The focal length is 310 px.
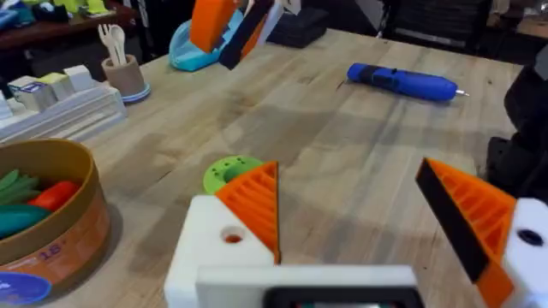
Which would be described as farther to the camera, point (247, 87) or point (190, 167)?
point (247, 87)

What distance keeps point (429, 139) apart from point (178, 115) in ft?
1.382

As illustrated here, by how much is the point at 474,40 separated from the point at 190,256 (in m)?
1.783

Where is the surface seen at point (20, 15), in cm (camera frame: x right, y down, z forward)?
(-99.0, -55.6, 122.7)

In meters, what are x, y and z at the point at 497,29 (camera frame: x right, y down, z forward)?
(1.069, -0.603, 1.472)

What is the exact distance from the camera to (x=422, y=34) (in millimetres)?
1597

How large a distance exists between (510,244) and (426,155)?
0.398 meters

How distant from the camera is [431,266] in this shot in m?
0.325

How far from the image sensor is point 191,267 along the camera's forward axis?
9.6 cm

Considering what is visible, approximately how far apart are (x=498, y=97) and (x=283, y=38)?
0.496 m

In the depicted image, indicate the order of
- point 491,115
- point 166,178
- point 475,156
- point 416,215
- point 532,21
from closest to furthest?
point 416,215
point 166,178
point 475,156
point 491,115
point 532,21

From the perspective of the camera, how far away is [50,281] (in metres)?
0.272

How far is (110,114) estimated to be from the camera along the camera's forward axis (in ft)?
1.697

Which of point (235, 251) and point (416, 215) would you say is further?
point (416, 215)

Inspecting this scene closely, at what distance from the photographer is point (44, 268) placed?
0.260 m

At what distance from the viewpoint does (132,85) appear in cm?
56.1

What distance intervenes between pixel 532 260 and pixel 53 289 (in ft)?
1.131

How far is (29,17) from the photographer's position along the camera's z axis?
125.8 cm

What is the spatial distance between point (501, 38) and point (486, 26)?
88mm

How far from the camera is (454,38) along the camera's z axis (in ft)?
4.997

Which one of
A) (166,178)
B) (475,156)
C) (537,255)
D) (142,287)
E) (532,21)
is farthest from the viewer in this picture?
(532,21)

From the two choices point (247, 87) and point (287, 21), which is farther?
point (287, 21)

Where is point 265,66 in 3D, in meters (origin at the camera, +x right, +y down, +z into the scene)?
(-0.015, -0.209, 0.717)
